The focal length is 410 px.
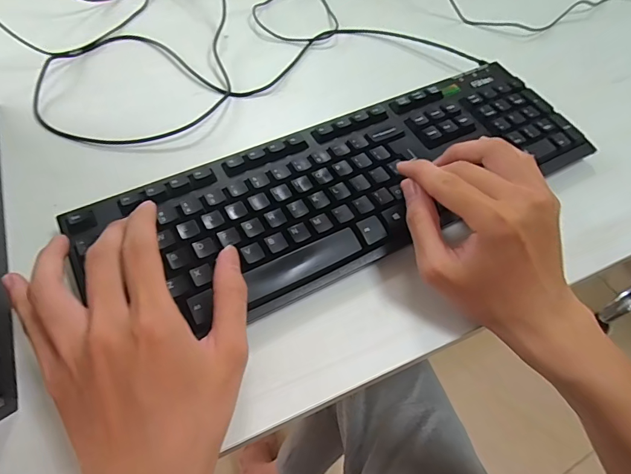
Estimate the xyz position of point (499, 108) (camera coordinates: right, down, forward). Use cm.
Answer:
(17.3, -12.1, 39.5)

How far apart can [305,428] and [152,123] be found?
0.609 meters

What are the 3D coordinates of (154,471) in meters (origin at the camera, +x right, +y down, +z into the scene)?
(-0.077, 0.112, 0.190)

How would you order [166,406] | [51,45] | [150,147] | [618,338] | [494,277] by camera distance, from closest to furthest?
[166,406] < [494,277] < [150,147] < [51,45] < [618,338]

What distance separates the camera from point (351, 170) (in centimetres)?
33.1

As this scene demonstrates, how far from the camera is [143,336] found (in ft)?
0.640

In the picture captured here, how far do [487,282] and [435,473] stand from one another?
312mm

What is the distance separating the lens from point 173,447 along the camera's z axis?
196 mm

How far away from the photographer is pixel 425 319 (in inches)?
11.57

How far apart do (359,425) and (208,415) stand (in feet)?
1.322

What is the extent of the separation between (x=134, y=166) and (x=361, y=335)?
244 mm

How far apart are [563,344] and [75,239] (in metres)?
0.331

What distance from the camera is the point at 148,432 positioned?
19.1cm

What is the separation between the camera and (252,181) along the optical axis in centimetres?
31.6

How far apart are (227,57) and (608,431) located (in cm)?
46.7

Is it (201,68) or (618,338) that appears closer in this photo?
(201,68)

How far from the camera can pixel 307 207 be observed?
308 mm

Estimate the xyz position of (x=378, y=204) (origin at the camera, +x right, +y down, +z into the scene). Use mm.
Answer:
(49, -25, 317)

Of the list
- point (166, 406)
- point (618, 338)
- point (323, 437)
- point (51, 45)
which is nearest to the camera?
point (166, 406)

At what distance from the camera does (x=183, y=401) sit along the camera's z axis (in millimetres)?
201

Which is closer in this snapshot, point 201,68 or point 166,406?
point 166,406

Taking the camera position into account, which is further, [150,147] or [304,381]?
[150,147]

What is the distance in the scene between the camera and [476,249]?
0.842 feet
